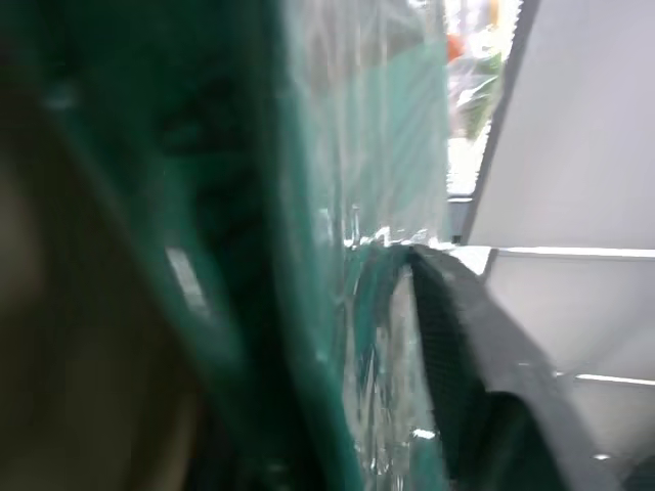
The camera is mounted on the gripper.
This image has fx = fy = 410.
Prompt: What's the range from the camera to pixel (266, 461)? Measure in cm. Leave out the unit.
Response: 6.2

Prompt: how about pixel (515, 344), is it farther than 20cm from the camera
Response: nope

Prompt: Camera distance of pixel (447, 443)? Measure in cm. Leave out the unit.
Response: 7.3

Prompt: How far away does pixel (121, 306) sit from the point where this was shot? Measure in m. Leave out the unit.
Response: 0.066

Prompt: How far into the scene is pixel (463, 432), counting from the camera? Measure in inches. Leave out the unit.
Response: 2.6

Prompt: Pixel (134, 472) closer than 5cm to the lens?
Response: nope

